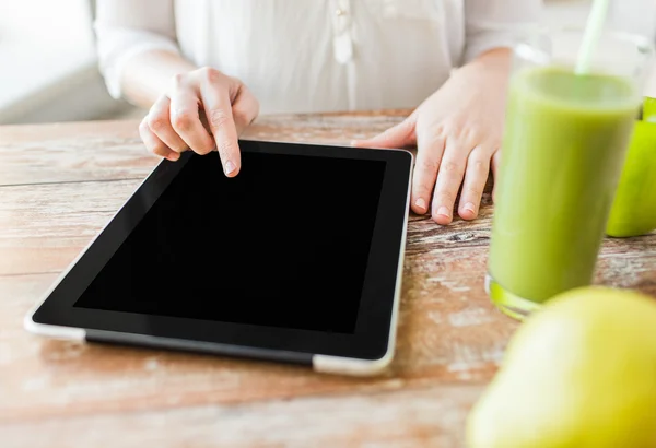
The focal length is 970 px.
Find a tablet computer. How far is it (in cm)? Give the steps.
Location: (248, 258)
Opposite edges: (28, 314), (402, 235)
Size in the image = √((402 − 28)² + (314 − 235)²) = 382 px
Real size ≈ 21.0 cm
Distance = focal length × real size ÷ size in the image = 970 × 21.0 ÷ 382 = 53.3 cm
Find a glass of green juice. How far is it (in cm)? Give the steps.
Location: (560, 164)
Opposite edges: (520, 317), (604, 33)
Size in the image = √((604 − 520)² + (317 − 33)²) = 296 px
Real size ≈ 14.7 cm
Distance = focal length × real size ÷ size in the image = 970 × 14.7 ÷ 296 = 48.2 cm
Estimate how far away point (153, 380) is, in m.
0.485
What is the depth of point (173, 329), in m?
0.496
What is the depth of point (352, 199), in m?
0.584
